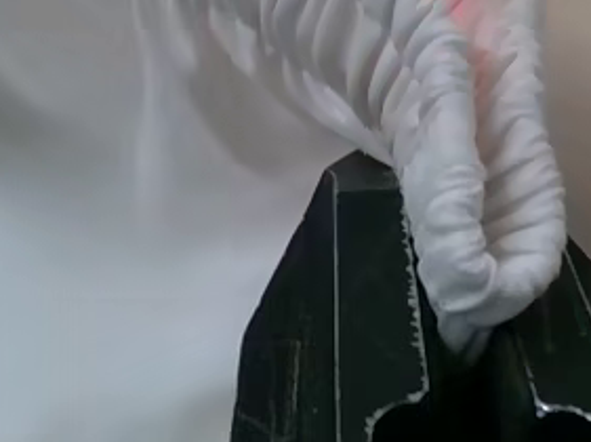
Along the viewing direction, how far away is the surface at [497, 129]? Answer in a sentence.
I'd estimate 2.6 inches.
What's the distance to the surface at [472, 125] from the camera position? Answer in a sentence.
The camera is 2.6 inches from the surface at [472, 125].
what depth is the surface at [451, 72] at
Tell me briefly.
Estimated at 2.6 inches.
Is the surface at [230, 43] more remote from the camera than the surface at [345, 251]? (Y/N)
Y
How distant is the surface at [497, 129] from the surface at [352, 87]? Tell me briefly.
Approximately 0.6 inches.
Can you measure the surface at [345, 251] to the surface at [230, 43]? Tell me briefly.
1.3 inches or so.
how far is it the surface at [472, 125] to the surface at [451, 72]
Tell me briefly.
About 0.2 inches, straight-line.
